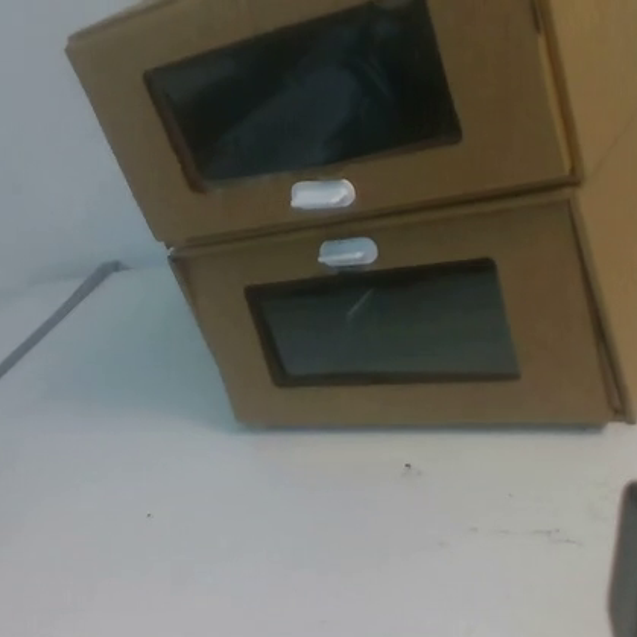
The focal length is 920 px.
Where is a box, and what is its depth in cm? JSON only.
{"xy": [412, 105], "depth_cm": 45.0}
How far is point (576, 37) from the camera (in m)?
0.420
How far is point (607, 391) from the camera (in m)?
0.496
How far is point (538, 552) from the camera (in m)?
0.453
